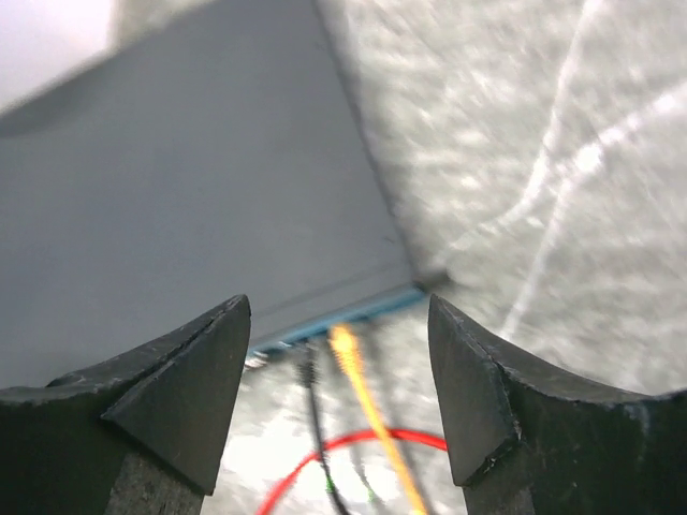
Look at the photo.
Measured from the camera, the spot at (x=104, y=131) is 34.5 centimeters away.
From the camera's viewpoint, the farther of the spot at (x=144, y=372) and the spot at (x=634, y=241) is the spot at (x=634, y=241).
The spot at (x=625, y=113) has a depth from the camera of 27.3 centimeters.
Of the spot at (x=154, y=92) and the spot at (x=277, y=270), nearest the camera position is the spot at (x=277, y=270).
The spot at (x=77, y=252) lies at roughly 32.4 centimeters from the camera.
